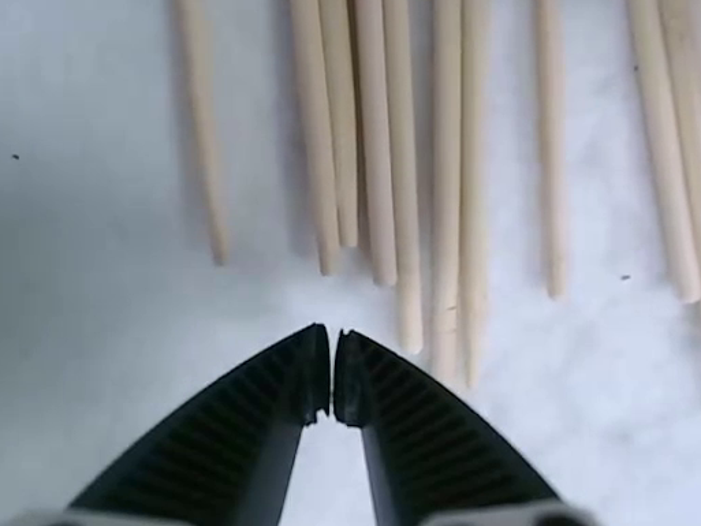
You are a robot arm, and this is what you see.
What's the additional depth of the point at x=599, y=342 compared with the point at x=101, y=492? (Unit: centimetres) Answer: 6.5
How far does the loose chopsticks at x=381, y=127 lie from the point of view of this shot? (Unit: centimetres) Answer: 13.2
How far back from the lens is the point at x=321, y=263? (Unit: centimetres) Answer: 13.7
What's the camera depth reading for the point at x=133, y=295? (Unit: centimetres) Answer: 13.6
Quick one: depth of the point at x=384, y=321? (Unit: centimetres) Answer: 14.4
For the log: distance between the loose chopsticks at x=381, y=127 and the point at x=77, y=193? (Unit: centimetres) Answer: 6.6
